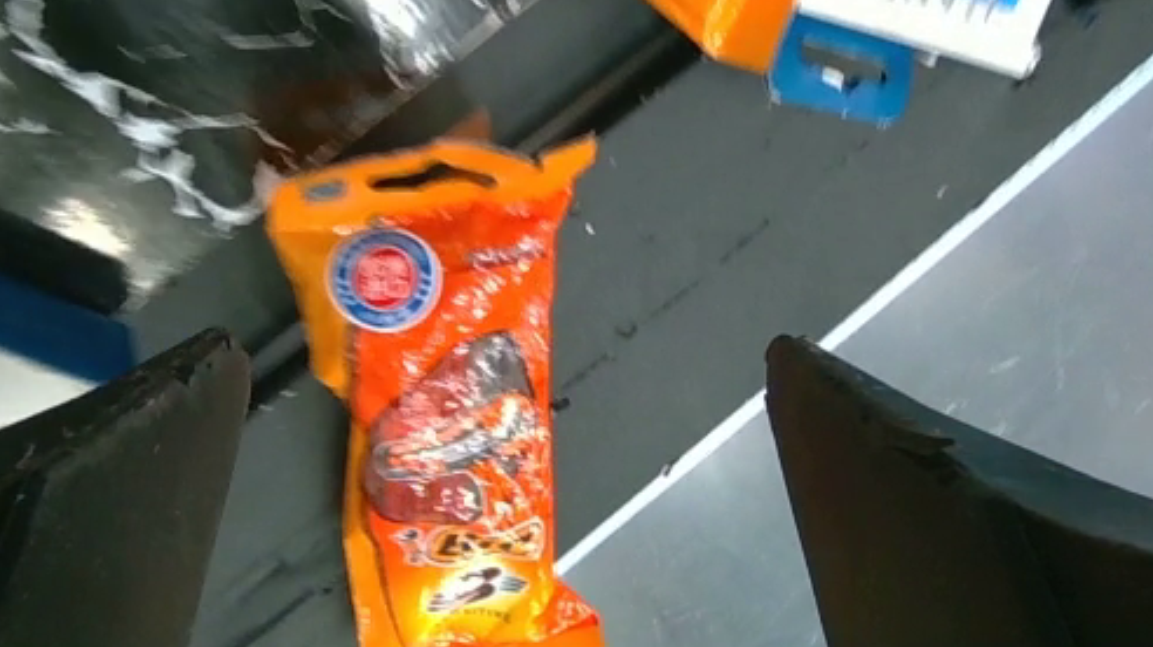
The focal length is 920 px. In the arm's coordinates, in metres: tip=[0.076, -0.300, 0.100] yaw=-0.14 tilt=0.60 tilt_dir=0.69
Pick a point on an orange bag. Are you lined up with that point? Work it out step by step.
Orange bag: at (418, 263)
Spot straight below the gripper: (387, 205)
Offset right in the image ~ 0.005 m
Offset up in the image ~ -0.015 m
Image right, in the arm's axes = (cos(yaw), sin(yaw)) = (cos(-0.14), sin(-0.14)) = (0.990, -0.140)
Image up, in the arm's axes = (-sin(yaw), cos(yaw)) = (0.140, 0.990)
Move = offset right * image right + offset up * image up = 0.005 * (0.990, -0.140) + (-0.015) * (0.140, 0.990) = (0.003, -0.016) m
Target = tip + move = (0.076, -0.300) + (0.003, -0.016) = (0.079, -0.316) m
Distance to move = sqrt(0.003**2 + (-0.016)**2) = 0.016 m
Lined up (within 0.02 m)? 0.016 < 0.02, so yes
